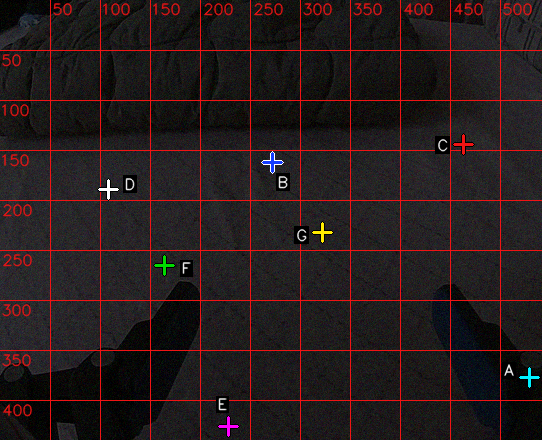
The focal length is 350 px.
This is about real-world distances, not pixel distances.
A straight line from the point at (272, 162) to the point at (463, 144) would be 19 cm long.
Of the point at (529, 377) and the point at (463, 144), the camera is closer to the point at (529, 377).
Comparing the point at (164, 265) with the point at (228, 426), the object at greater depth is the point at (164, 265).
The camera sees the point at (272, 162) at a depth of 29 cm.
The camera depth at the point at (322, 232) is 24 cm.
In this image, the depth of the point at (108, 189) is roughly 27 cm.
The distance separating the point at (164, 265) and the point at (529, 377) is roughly 21 cm.
